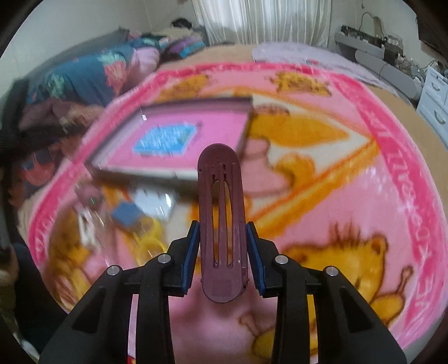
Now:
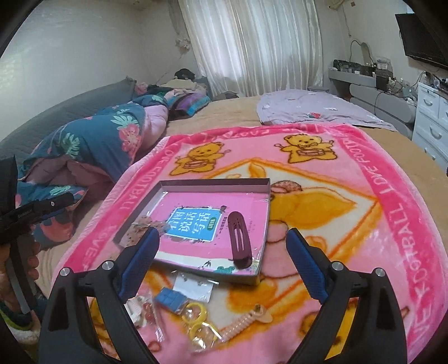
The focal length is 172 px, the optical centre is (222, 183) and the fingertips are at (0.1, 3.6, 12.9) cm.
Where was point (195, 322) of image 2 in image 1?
[145, 242]
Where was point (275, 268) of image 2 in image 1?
[250, 183]
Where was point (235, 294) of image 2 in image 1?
[198, 210]
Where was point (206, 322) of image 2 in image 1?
[158, 242]
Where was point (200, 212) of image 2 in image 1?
[175, 128]
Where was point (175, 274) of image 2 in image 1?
[138, 190]
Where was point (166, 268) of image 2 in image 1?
[128, 183]
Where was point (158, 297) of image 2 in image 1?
[114, 213]
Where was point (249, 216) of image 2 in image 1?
[226, 129]
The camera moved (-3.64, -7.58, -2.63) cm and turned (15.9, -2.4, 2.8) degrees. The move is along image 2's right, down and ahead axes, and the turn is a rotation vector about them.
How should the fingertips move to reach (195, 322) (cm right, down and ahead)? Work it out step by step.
In image 1: (145, 242)
Lens distortion: noticeable, but triangulation still works here
Without the rotation = (145, 242) rotated by (-15.9, 2.4, -2.8) degrees = (147, 305)
Disparity in x = 147 − 195 = -48 px
Pixels from centre = 147 − 222 = -75 px
Depth = (focal length × move right − pixels from centre × move ahead) / disparity = (172 × (-3.64) − (-75) × (-2.63)) / (-48) = (-626.08 − 197.25) / (-48) = -823.33 / (-48) = 17.2 cm
Right of the camera ≈ -3.6 cm
Down from the camera ≈ 18.6 cm
Offset = (right, down, depth) − fingertips = (-3.6, 18.6, 17.2) − (0.1, 3.6, 12.9) = (-3.7, 15.0, 4.3) cm
Between the fingers? no
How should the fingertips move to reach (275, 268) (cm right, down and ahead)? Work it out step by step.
In image 1: (250, 183)
Lens distortion: too large to triangulate
Depth ≈ 24.0 cm
Right of the camera ≈ 8.4 cm
Down from the camera ≈ 13.4 cm
Offset = (right, down, depth) − fingertips = (8.4, 13.4, 24.0) − (0.1, 3.6, 12.9) = (8.3, 9.8, 11.1) cm
Between the fingers? no
